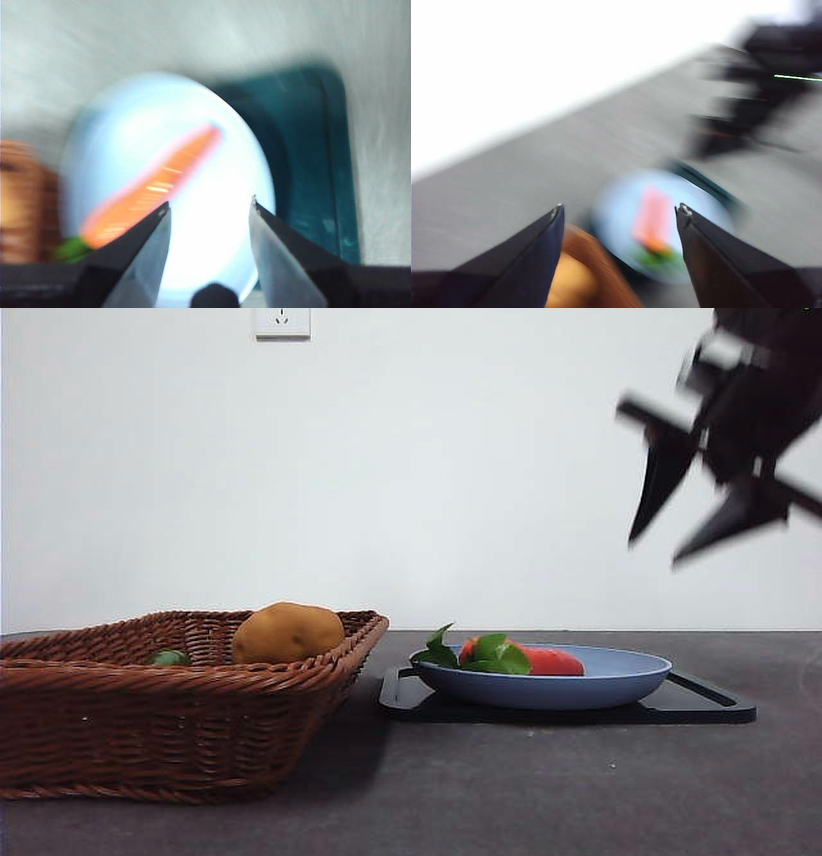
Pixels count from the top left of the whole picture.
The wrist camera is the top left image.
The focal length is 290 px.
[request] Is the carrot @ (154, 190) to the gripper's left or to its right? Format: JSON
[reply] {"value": "left"}
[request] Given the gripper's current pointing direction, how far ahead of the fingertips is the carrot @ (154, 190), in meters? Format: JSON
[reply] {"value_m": 0.101}
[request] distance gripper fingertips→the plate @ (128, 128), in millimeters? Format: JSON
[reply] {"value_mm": 170}
